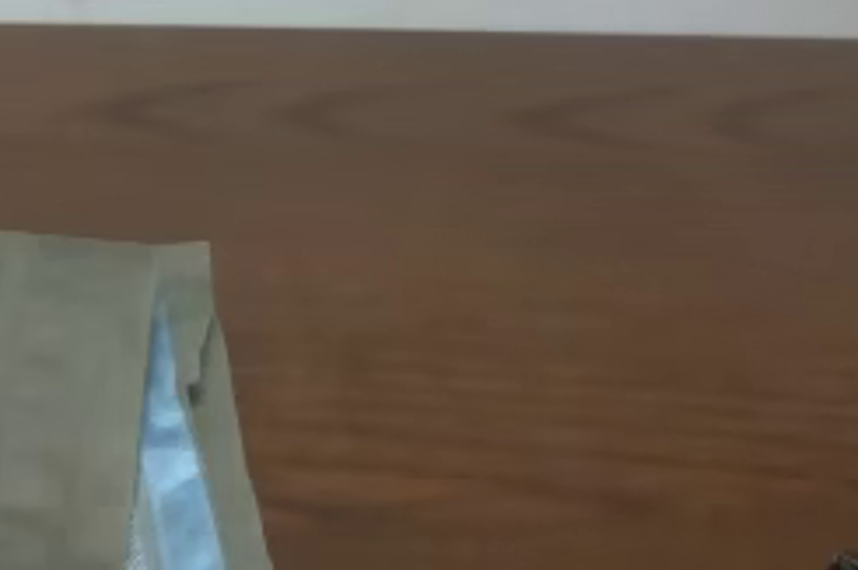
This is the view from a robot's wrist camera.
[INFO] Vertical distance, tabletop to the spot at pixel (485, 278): 0.0 cm
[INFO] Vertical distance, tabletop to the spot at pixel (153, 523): 2.7 cm
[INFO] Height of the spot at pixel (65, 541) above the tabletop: 2.8 cm
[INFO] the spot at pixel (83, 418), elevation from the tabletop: 3.9 cm
